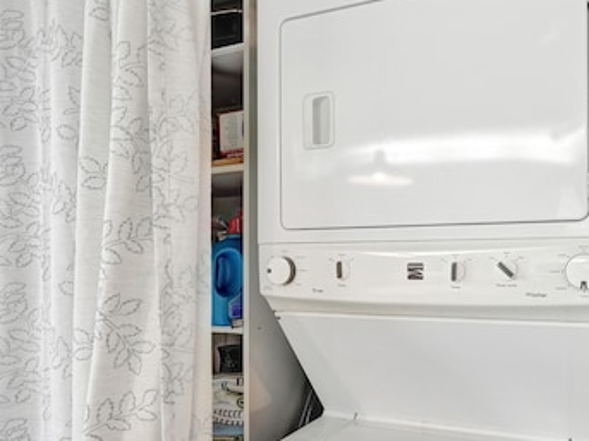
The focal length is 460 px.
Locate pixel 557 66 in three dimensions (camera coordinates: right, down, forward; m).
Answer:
(0.60, -0.36, 1.00)

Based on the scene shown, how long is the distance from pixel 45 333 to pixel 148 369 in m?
0.63

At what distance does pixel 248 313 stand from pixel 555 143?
1003 millimetres

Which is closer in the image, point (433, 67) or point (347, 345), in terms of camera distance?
point (433, 67)

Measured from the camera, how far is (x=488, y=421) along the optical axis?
1261 mm

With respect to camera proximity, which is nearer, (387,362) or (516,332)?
(516,332)

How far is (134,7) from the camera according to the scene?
1314mm

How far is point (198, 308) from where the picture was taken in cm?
134

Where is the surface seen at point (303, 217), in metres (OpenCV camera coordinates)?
(0.03, -0.01, 1.34)

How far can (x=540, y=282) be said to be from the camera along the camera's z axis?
0.98m

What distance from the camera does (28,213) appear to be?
71.8 inches

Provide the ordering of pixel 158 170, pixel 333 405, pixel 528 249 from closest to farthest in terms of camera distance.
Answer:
pixel 528 249 → pixel 158 170 → pixel 333 405

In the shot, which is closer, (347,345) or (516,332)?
(516,332)

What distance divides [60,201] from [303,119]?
756 mm

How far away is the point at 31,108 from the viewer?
188cm

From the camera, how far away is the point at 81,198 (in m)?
1.36

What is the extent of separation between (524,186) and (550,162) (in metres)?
0.08

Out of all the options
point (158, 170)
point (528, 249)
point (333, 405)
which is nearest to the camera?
point (528, 249)

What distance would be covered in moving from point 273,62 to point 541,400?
1.25m

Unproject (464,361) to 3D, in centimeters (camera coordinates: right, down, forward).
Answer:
(48, 40, 121)

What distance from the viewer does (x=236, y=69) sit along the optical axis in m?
1.76

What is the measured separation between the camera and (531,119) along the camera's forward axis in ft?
3.35

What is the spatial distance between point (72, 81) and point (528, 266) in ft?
4.61
